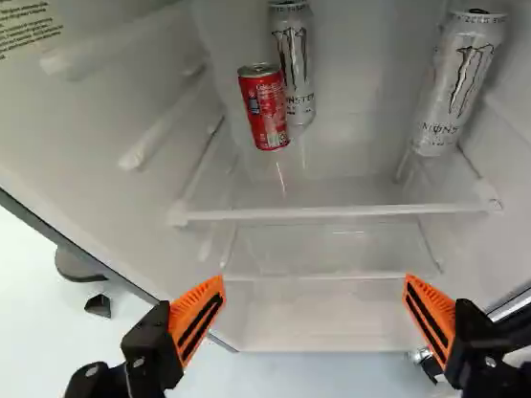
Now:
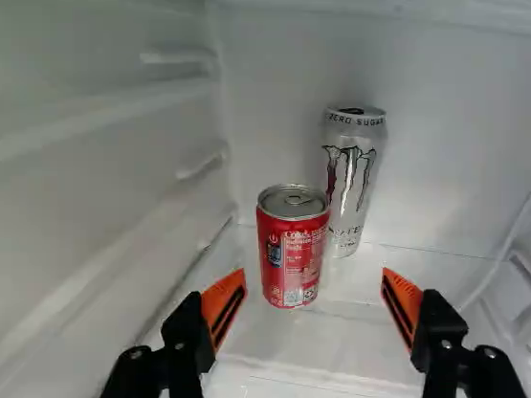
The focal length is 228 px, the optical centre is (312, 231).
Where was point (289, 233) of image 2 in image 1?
[258, 86]
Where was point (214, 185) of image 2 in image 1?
[207, 85]
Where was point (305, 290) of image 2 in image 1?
[279, 133]
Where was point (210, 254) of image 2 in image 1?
[216, 139]
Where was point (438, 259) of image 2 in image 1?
[379, 121]
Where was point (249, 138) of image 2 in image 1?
[222, 43]
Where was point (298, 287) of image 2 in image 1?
[273, 130]
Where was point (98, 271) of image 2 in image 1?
[163, 123]
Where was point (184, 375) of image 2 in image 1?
on the gripper
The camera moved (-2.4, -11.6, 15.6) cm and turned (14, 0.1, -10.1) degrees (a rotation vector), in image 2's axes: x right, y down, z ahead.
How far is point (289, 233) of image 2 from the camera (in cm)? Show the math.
Same point in image 1: (258, 86)
Lens distortion: small
Corrected for the turn = (258, 86) rotated by (-14, -0.1, 10.1) degrees = (282, 149)
Parallax in y = 149 − 233 = -84 px
Pixels from centre = 149 − 231 = -82 px
Depth = (focal length × move down − pixels from centre × move ahead) / parallax = (228 × (-11.6) − (-82) × 15.6) / (-84) = (-2644.8 − (-1279.2)) / (-84) = -1365.6 / (-84) = 16.3 cm
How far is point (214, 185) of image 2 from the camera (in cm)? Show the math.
Same point in image 1: (207, 85)
Lens distortion: small
Corrected for the turn = (207, 85) rotated by (-14, -0.1, 10.1) degrees = (238, 140)
Parallax in y = 140 − 185 = -45 px
Pixels from centre = 140 − 231 = -91 px
Depth = (focal length × move down − pixels from centre × move ahead) / parallax = (228 × (-11.6) − (-91) × 15.6) / (-45) = (-2644.8 − (-1419.6)) / (-45) = -1225.2 / (-45) = 27.2 cm
